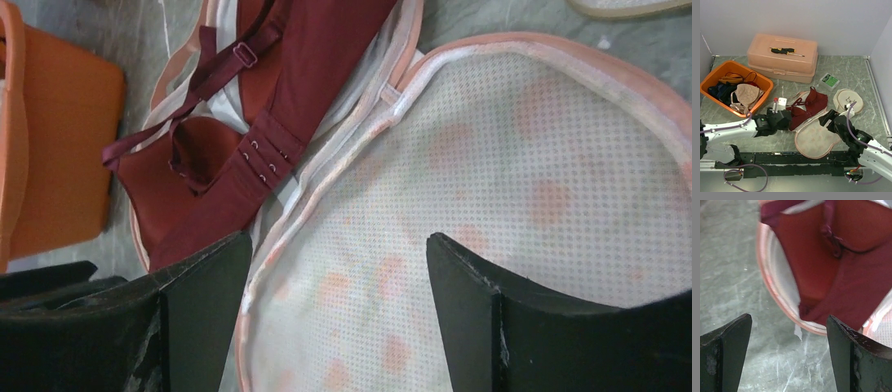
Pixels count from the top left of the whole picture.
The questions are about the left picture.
Is the surface at (558, 19) or the surface at (119, 324) the nearer one? the surface at (119, 324)
Which is nearest the camera out of the bra at (236, 155) and the surface at (673, 258)? the surface at (673, 258)
Is the surface at (386, 320) more distant from the camera than 43 cm? no
Of the two, the surface at (618, 50) and the surface at (247, 199), which one is farther back? the surface at (247, 199)
